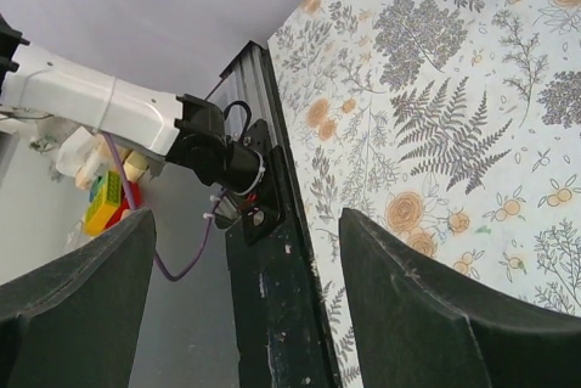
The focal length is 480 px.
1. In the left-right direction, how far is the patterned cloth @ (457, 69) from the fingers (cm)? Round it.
20 right
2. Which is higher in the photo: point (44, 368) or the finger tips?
the finger tips
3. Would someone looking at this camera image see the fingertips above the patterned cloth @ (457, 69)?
no
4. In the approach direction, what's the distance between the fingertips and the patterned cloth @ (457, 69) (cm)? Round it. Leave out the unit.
28
